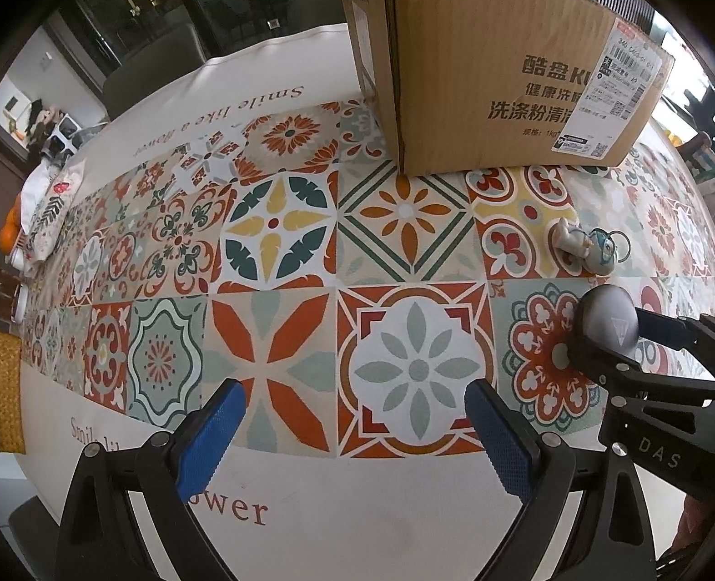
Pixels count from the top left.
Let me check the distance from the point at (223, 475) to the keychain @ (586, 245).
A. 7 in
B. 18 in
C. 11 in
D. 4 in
C.
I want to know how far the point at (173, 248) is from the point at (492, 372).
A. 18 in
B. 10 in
B.
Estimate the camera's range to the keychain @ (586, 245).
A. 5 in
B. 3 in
A.
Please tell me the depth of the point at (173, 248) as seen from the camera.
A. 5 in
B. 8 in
B.
